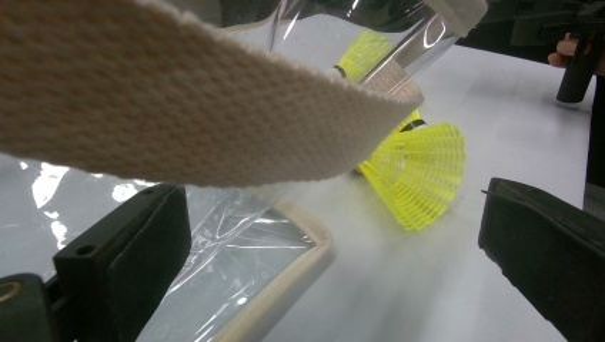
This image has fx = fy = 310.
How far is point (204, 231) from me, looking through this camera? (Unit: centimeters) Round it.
roughly 17 cm
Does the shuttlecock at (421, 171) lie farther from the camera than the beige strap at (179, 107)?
yes
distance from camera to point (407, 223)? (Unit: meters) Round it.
roughly 0.19 m
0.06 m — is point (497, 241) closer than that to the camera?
no
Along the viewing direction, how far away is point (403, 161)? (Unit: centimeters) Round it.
roughly 22 cm
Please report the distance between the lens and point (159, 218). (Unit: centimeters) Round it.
roughly 7 cm
